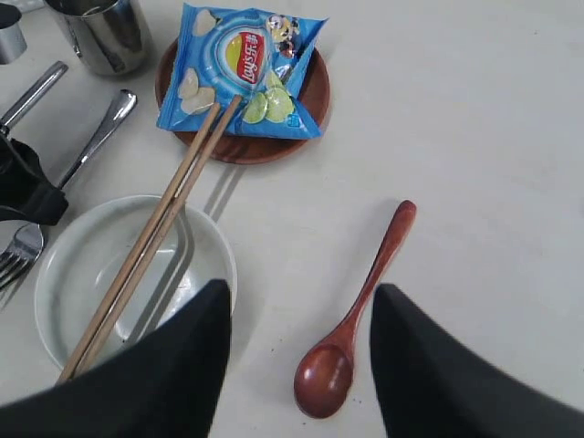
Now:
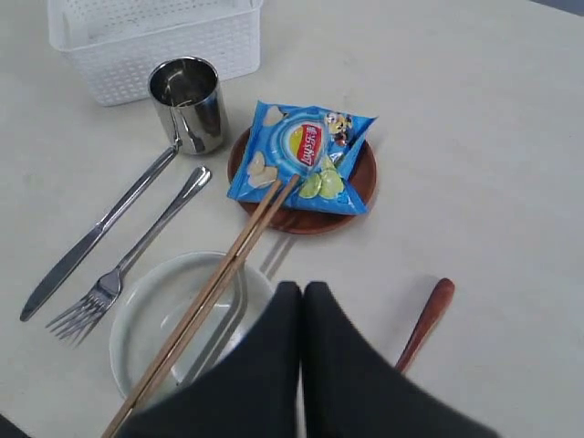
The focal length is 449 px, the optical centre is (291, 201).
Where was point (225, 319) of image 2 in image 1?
[171, 265]
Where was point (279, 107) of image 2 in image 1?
[211, 10]
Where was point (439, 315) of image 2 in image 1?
[401, 240]
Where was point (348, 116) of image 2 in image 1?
[293, 19]
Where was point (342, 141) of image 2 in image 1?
[289, 52]
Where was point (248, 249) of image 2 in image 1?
[188, 188]
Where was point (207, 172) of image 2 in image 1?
[132, 97]
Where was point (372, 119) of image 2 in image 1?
[322, 22]
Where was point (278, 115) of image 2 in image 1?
[210, 21]
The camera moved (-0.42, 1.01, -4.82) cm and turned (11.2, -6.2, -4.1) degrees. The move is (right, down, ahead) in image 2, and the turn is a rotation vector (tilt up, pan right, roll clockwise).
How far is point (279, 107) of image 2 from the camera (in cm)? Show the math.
Same point in image 1: (211, 10)
Lens distortion: small
Corrected for the turn = (211, 10) rotated by (-11.2, 6.2, 4.1) degrees = (274, 105)
Parallax in x = 274 - 279 = -5 px, too small to triangulate
Estimated depth ≈ 46.7 cm
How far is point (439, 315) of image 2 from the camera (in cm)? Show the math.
Same point in image 1: (401, 240)
Lens distortion: small
Corrected for the turn = (401, 240) rotated by (-11.2, 6.2, 4.1) degrees = (453, 344)
Parallax in y = 344 - 315 = 29 px
Pixels from centre = 344 - 201 = 143 px
Depth = (focal length × move down - pixels from centre × move ahead) / parallax = (449 × 1.01 - 143 × (-4.82)) / 29 = (453.49 - (-689.26)) / 29 = 1142.75 / 29 = 39.4 cm
